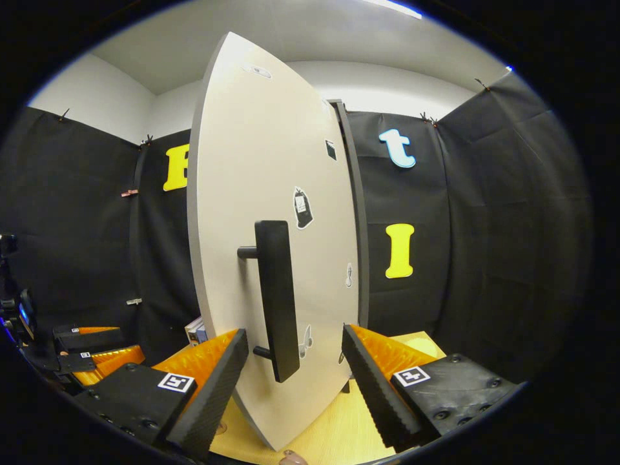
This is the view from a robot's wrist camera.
- Which is nearest the camera out of the black bar handle @ (x=278, y=297) and point (x=335, y=307)?
(A) the black bar handle @ (x=278, y=297)
(B) point (x=335, y=307)
- A
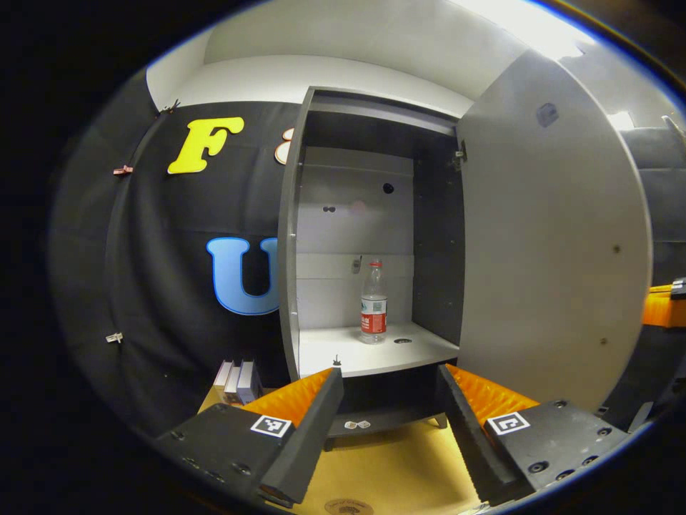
- Which is nearest the camera out of point (x=495, y=373) and the shelf @ (x=366, y=351)?
(A) the shelf @ (x=366, y=351)
(B) point (x=495, y=373)
- B
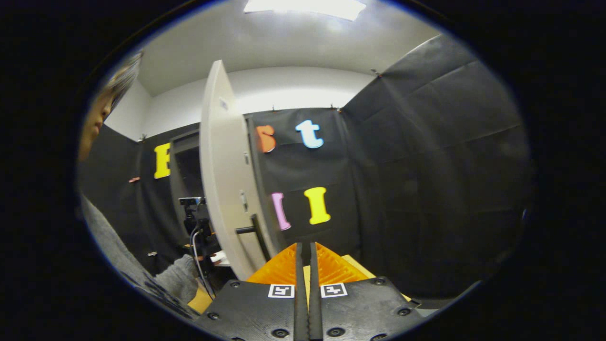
- Which is nearest the camera out of point (x=294, y=240) and point (x=358, y=186)?
(A) point (x=358, y=186)
(B) point (x=294, y=240)
- B
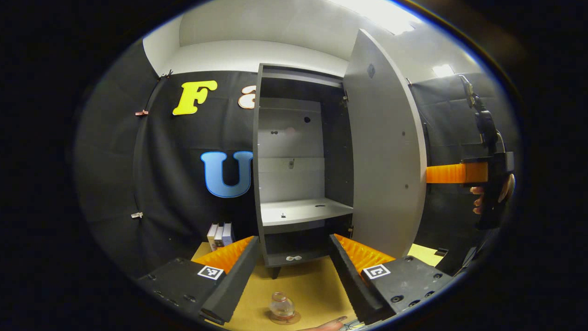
- Which is nearest the camera out of the grey shelf @ (x=303, y=211) and point (x=236, y=205)?
(A) the grey shelf @ (x=303, y=211)
(B) point (x=236, y=205)
- A
